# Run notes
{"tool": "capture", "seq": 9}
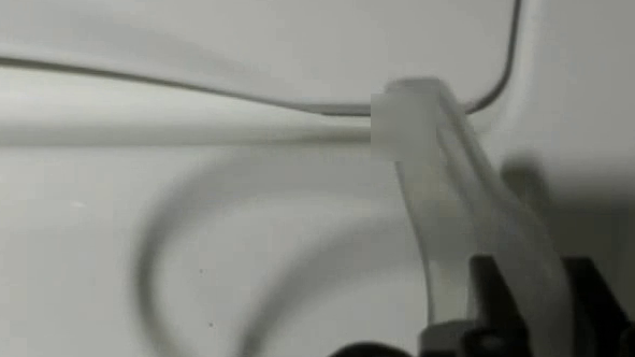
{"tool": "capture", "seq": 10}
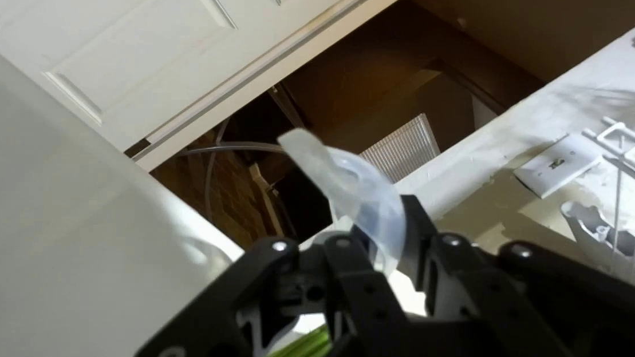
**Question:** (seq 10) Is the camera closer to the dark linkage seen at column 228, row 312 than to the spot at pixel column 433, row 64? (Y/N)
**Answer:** Y

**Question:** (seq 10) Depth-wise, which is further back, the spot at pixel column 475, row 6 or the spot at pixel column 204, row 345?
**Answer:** the spot at pixel column 475, row 6

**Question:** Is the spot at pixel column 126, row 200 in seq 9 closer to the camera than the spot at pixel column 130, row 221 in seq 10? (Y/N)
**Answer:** N

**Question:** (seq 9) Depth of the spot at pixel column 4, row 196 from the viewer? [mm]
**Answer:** 268 mm

